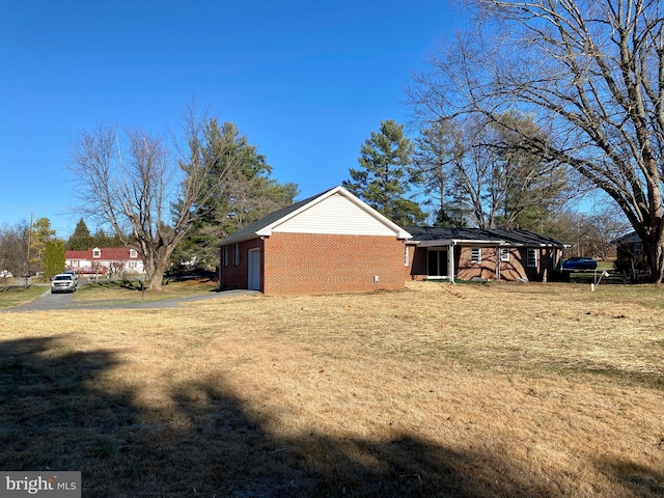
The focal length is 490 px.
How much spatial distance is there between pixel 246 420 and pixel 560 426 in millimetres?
2989

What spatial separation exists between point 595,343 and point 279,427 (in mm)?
7323

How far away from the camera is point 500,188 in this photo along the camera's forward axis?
45.1 metres

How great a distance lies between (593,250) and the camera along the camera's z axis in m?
62.1

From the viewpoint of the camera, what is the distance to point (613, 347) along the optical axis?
8945 mm

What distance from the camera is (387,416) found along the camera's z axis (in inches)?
192

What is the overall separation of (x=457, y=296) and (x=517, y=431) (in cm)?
1731

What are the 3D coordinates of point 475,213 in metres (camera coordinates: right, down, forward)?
(14.01, -3.49, 47.47)

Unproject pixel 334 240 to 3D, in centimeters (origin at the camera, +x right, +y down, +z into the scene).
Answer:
(13, -43, 2383)

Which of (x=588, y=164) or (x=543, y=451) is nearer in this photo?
(x=543, y=451)

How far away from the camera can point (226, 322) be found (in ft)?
42.9

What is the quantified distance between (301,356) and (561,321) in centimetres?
796

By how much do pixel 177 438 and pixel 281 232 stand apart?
18.6 metres

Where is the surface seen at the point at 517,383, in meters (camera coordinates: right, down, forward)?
(2.38, 1.73, 6.26)

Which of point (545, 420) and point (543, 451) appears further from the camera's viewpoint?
point (545, 420)

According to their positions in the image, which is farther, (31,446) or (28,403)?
(28,403)

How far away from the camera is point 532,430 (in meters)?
4.48

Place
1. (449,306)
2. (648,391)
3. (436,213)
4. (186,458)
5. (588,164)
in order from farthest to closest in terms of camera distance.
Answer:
(436,213) > (588,164) > (449,306) > (648,391) > (186,458)

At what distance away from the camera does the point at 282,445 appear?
4094 millimetres

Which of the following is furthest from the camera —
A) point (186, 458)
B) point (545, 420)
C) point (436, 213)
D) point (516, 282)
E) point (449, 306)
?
point (436, 213)

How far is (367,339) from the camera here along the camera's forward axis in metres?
9.98

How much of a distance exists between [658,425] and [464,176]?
4190 cm

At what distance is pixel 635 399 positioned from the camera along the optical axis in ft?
18.0
